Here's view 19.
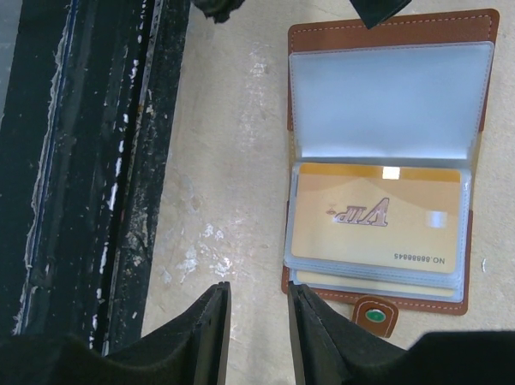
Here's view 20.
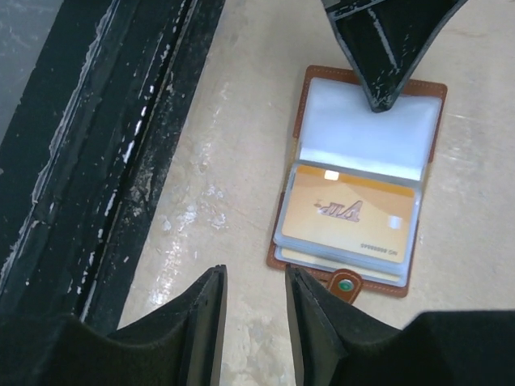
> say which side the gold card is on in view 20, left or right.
right
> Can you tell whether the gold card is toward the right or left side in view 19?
right
